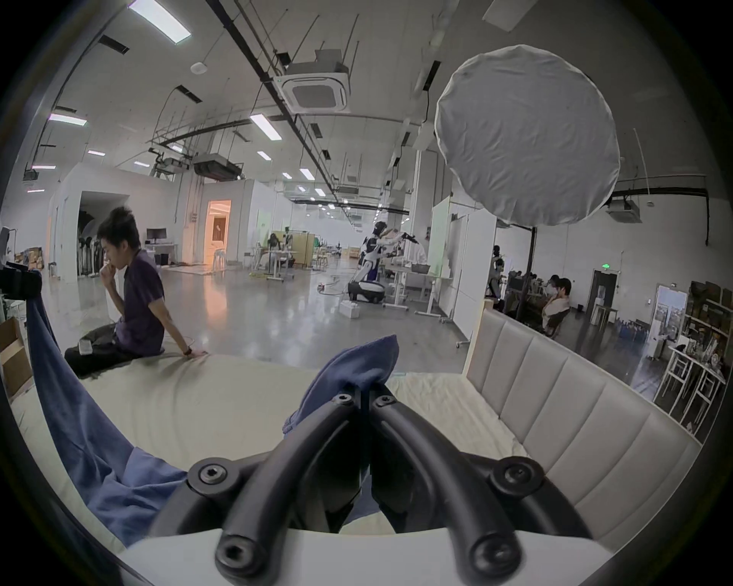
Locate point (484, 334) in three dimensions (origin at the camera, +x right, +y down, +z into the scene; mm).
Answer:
(537, 184, 882)

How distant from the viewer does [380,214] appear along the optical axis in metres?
6.079

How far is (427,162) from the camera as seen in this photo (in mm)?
4696

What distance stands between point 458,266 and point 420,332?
1.248 m

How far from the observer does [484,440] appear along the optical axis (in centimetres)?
56.5

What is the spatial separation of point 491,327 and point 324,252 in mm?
5652

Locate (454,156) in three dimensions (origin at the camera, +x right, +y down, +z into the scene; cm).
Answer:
(40.5, -62.9, 81.8)

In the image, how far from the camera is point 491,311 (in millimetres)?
888

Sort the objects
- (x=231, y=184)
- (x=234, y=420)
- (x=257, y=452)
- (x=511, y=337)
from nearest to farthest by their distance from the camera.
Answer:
(x=257, y=452) < (x=234, y=420) < (x=511, y=337) < (x=231, y=184)

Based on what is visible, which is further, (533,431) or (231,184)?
(231,184)

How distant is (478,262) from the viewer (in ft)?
8.684

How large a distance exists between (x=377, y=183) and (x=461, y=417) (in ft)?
22.125

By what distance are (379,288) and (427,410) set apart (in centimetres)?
340.8

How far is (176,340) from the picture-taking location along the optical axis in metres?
0.766

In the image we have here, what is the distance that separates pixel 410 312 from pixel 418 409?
341.0 centimetres

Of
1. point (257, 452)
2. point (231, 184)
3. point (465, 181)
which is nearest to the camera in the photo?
point (257, 452)

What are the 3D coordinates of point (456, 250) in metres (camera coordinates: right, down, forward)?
(1.515, -0.727, 3.412)

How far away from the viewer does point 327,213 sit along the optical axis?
605.6 centimetres

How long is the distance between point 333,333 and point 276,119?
4.396 metres

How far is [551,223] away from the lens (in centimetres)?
70.9

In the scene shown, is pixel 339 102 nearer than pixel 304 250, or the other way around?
pixel 339 102

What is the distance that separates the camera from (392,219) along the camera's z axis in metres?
6.095

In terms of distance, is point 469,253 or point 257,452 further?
point 469,253
